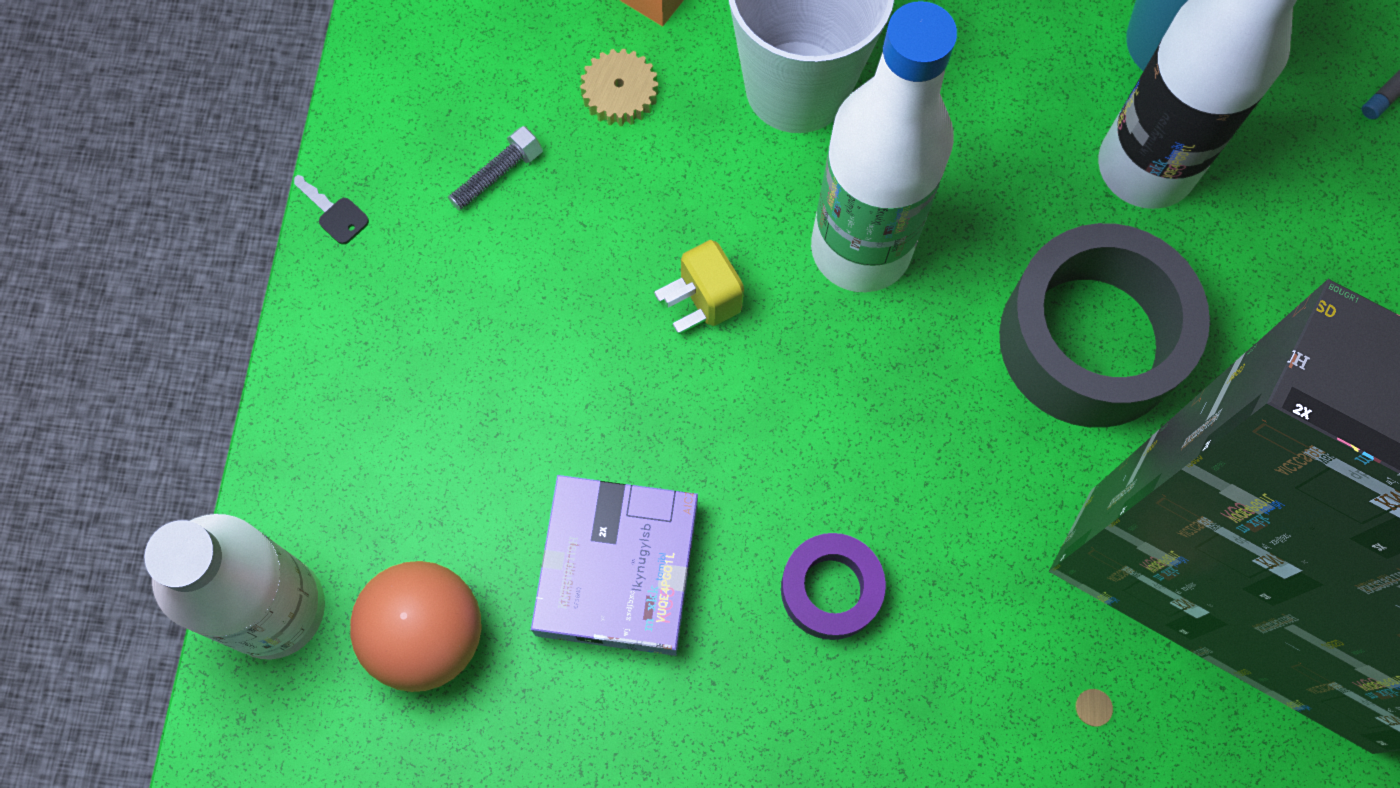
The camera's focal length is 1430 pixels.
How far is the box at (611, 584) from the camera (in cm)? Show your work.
True span ≈ 8.7 cm
Endpoints: (603, 645), (625, 484)
Span in the image = √((625 - 603)² + (645 - 484)²) = 162 px
Distance from the camera = focal length × true span / span in the image = 1430 × 8.7 / 162 = 76.8 cm
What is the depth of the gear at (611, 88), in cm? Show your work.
True span ≈ 4.6 cm
Endpoints: (581, 88), (657, 88)
Span in the image = 657 - 581 = 76 px
Distance from the camera = focal length × true span / span in the image = 1430 × 4.6 / 76 = 86.6 cm
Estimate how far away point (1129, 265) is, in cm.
80.4
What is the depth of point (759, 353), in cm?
81.9
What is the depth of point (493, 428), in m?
0.805
